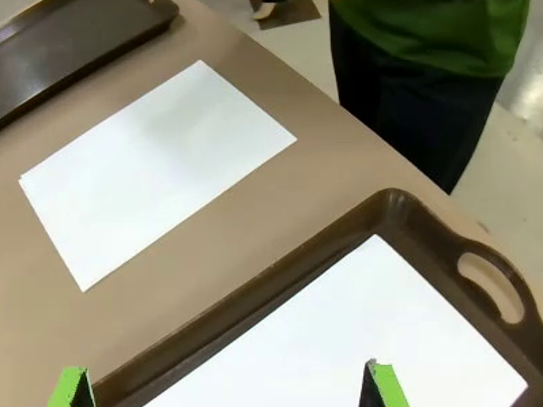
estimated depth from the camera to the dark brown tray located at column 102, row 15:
78.7 cm
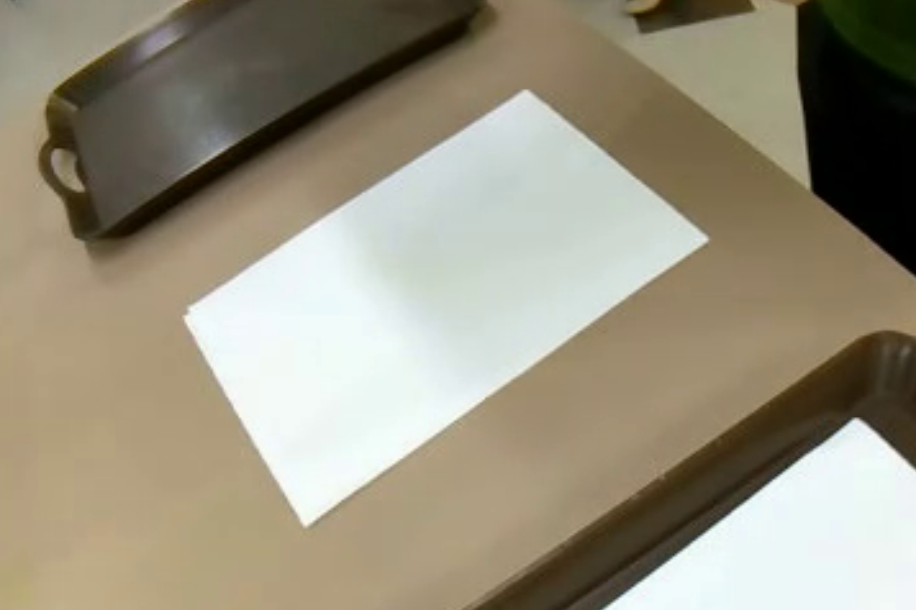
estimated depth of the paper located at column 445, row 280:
58.3 cm
